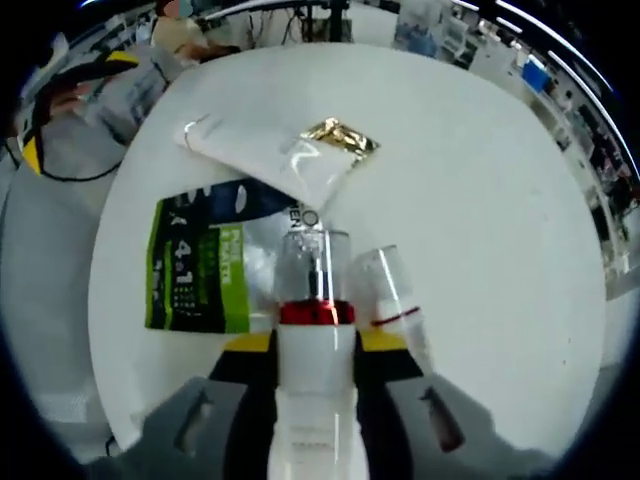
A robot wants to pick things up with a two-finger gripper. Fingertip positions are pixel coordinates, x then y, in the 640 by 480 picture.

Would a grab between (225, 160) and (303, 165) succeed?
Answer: No

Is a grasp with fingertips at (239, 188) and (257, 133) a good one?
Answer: Yes

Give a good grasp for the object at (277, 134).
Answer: [[208, 185], [266, 126]]

